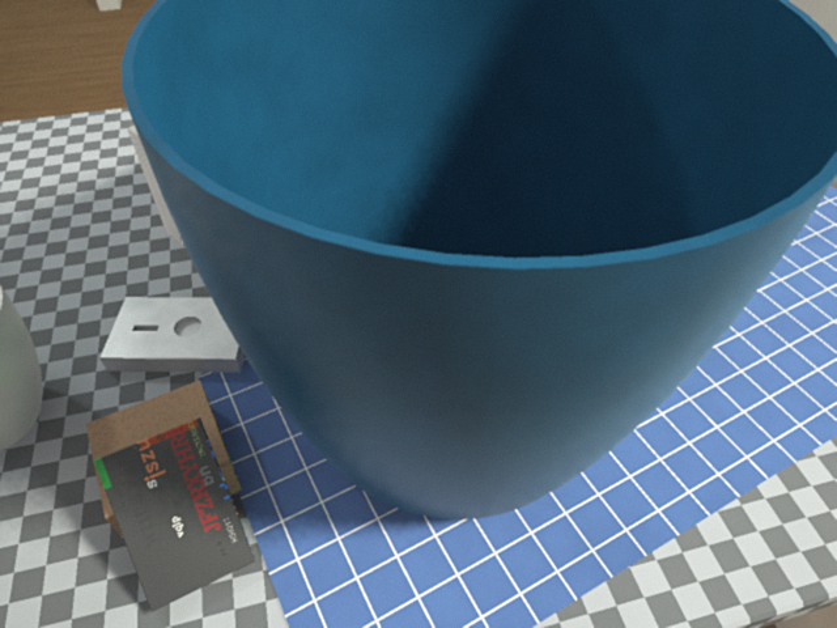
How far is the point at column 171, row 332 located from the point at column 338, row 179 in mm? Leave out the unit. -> 146
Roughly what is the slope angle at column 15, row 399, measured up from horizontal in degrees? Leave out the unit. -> 79
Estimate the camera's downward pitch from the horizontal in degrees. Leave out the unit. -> 49
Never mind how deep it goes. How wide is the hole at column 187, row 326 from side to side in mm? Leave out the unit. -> 18
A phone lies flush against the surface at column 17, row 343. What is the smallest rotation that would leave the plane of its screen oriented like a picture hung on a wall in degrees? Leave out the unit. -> 4
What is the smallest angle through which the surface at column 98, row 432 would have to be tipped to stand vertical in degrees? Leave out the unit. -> 90
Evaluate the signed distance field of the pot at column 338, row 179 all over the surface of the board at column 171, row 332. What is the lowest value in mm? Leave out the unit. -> 37
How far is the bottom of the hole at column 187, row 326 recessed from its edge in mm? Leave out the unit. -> 4
